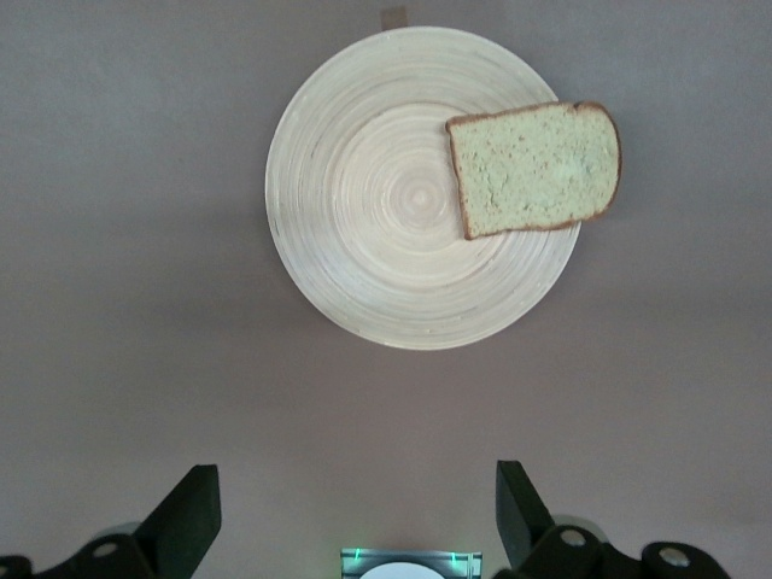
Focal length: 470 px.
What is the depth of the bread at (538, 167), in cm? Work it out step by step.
Real size ≈ 13.9 cm
Edges: (457, 180), (621, 155)
Size in pixels = √((621 − 457)² + (180 − 155)²) = 166 px
Depth = focal length × real size / size in pixels = 470 × 13.9 / 166 = 39.4 cm
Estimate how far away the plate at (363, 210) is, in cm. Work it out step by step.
Real size ≈ 29.9 cm
Edges: (388, 32), (446, 347)
Size in pixels = √((446 − 388)² + (347 − 32)²) = 320 px
Depth = focal length × real size / size in pixels = 470 × 29.9 / 320 = 43.9 cm
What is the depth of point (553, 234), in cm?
44.5
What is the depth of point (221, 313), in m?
0.530
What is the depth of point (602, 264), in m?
0.486
